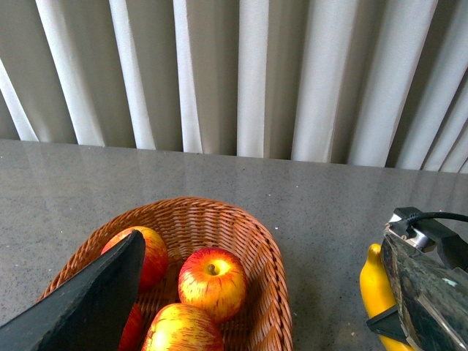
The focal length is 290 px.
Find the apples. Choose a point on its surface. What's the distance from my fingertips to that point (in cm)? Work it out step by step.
Where the fingertips would meet: at (259, 240), depth ≈ 10.2 cm
Apples: at (212, 281), depth ≈ 27.8 cm
Forward = object depth − fingertip depth = 27.8 − 10.2 = 17.6 cm
Right of the fingertips ≈ -2.9 cm
Down from the fingertips ≈ 7.7 cm
Total distance = √(forward² + right² + down²) = √(17.6² + (-2.9)² + 7.7²) = 19.4 cm
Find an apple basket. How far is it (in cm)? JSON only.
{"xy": [272, 292], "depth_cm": 28.5}
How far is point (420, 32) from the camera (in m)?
0.51
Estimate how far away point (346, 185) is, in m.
0.59
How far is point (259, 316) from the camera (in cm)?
29.6
